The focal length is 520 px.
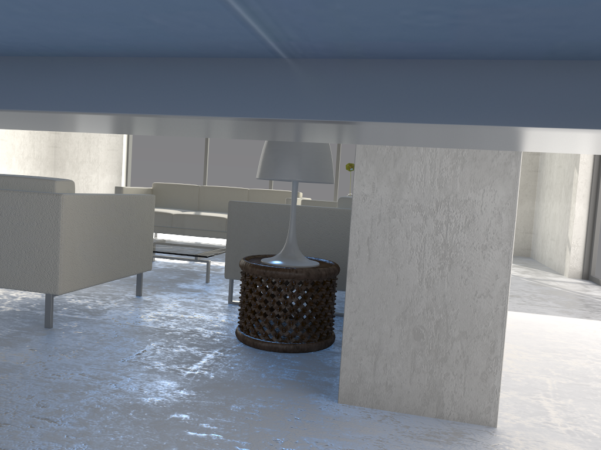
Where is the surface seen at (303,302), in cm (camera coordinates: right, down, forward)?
(1, 32, 215)

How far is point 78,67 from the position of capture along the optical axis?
336 millimetres

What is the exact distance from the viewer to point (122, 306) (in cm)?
275

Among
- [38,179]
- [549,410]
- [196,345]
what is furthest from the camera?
[38,179]

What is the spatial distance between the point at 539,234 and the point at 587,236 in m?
1.38

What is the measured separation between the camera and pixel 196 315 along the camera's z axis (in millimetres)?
2666

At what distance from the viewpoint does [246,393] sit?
1.70 m

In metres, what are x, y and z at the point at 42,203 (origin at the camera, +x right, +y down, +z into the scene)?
(-1.11, -0.09, 2.24)

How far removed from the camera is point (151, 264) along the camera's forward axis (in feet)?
9.83

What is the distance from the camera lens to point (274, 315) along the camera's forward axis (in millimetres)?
2153

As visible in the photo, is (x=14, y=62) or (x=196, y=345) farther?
(x=196, y=345)

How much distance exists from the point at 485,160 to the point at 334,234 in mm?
1304

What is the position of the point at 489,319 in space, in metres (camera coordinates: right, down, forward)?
(0.56, 0.28, 1.55)

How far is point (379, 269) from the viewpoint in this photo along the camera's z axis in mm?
1620

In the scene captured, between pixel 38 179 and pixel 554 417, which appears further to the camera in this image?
pixel 38 179

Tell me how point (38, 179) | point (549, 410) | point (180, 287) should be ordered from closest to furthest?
point (549, 410) < point (38, 179) < point (180, 287)

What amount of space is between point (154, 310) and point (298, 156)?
119 centimetres

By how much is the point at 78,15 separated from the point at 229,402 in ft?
5.01

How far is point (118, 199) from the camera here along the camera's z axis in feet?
8.61

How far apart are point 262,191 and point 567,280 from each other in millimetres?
3084

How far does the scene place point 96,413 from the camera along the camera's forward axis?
149cm

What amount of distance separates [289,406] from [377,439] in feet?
1.01

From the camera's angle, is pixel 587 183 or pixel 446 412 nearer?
pixel 446 412
